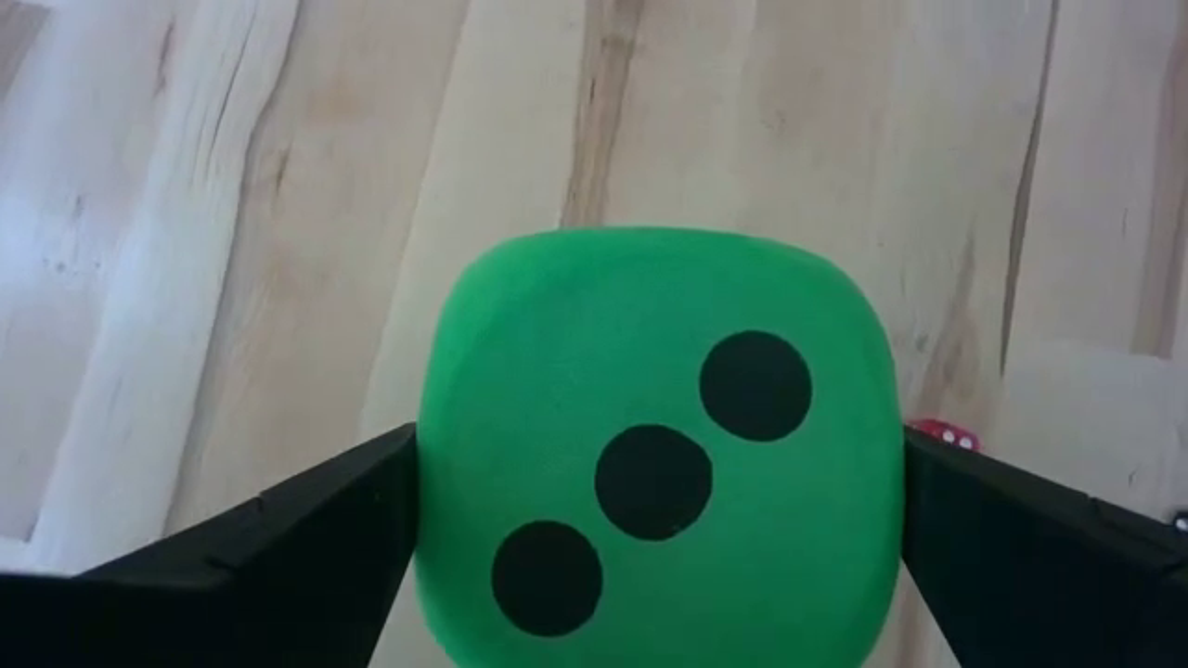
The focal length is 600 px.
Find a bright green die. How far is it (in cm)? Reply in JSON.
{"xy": [654, 446], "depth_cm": 9.2}
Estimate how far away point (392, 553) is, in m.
0.09
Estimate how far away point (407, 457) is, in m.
0.09
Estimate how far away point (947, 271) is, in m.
0.17
